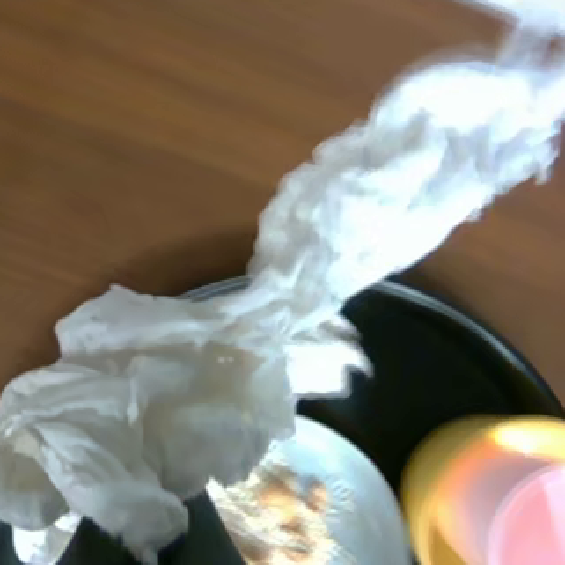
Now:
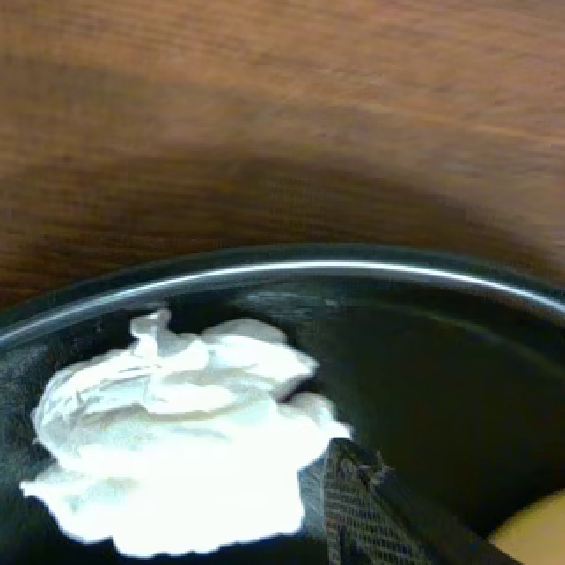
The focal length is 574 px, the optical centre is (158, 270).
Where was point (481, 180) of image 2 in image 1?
[439, 272]
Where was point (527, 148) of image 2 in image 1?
[461, 261]
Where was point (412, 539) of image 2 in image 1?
on the gripper
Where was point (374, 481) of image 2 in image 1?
on the gripper
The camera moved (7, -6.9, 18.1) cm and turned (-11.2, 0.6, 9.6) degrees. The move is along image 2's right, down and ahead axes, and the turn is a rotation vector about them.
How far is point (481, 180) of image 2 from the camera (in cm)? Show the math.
Match in image 1: (439, 272)
Lens distortion: small
With the camera's turn undone = (439, 272) rotated by (11.2, -0.6, -9.6) degrees = (426, 111)
Disparity in y = 111 - 180 = -69 px
Pixels from centre = 111 - 270 = -159 px
Depth = (focal length * move down - pixels from centre * move ahead) / disparity = (574 * (-6.9) - (-159) * 18.1) / (-69) = (-3960.6 - (-2877.9)) / (-69) = -1082.7 / (-69) = 15.7 cm
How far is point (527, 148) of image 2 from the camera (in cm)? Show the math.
Match in image 1: (461, 261)
Lens distortion: small
With the camera's turn undone = (461, 261) rotated by (11.2, -0.6, -9.6) degrees = (447, 96)
Disparity in x = 447 - 527 = -80 px
Pixels from centre = 447 - 158 = 289 px
Depth = (focal length * move right - pixels from centre * move ahead) / disparity = (574 * 7 - 289 * 18.1) / (-80) = (4018 - 5230.9) / (-80) = -1212.9 / (-80) = 15.2 cm
